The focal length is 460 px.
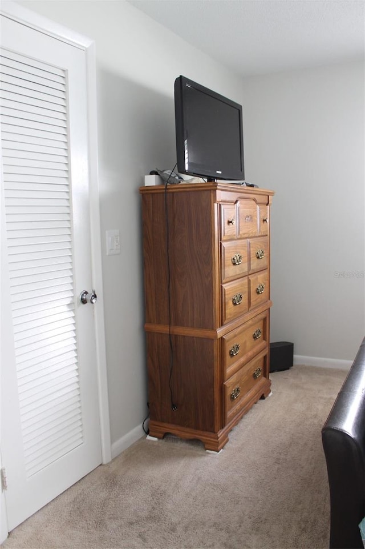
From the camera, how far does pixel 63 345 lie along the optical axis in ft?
7.31

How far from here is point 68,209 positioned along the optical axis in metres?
2.23

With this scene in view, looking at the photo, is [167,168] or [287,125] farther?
[287,125]

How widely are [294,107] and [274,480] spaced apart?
9.60 ft

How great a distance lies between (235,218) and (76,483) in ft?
5.45

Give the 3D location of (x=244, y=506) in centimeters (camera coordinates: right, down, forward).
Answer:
(29, 107, 213)

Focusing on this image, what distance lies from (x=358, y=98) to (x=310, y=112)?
376 millimetres

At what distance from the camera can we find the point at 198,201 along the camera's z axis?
248 centimetres

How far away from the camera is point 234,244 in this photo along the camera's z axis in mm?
2691

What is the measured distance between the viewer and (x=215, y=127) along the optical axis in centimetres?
284

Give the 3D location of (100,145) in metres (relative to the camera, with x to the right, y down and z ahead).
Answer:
(-0.43, -0.67, 2.42)

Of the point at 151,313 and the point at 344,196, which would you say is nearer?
the point at 151,313

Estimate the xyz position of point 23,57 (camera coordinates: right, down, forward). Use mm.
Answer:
(-669, -907, 1931)

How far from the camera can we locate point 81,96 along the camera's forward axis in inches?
88.7

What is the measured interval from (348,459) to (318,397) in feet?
6.92

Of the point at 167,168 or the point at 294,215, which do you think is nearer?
the point at 167,168

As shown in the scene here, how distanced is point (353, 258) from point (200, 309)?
1.84 m

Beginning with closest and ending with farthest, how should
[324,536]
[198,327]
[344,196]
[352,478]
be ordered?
[352,478] < [324,536] < [198,327] < [344,196]

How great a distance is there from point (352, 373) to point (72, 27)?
1.99m

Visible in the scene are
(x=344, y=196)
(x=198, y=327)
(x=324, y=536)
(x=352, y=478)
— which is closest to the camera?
(x=352, y=478)

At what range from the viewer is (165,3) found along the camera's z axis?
256 centimetres

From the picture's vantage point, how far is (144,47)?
8.96 ft

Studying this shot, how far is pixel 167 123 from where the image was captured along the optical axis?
301 centimetres
